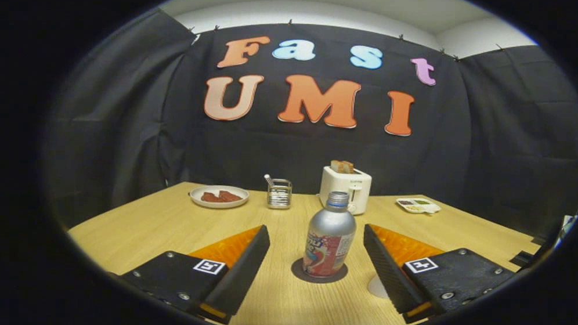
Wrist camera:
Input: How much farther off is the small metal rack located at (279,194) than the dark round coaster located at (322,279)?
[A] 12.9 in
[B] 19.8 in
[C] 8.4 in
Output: [A] 12.9 in
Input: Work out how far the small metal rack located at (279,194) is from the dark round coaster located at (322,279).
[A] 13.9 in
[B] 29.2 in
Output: [A] 13.9 in
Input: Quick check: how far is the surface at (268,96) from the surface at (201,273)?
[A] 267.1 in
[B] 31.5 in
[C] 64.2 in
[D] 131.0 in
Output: [B] 31.5 in
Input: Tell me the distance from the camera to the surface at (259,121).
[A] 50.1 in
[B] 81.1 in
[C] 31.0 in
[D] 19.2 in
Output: [C] 31.0 in
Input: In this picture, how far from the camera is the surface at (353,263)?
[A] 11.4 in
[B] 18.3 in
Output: [A] 11.4 in
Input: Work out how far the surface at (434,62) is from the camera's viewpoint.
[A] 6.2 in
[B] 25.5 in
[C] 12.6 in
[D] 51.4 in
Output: [B] 25.5 in
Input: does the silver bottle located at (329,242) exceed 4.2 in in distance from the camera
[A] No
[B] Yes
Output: [B] Yes
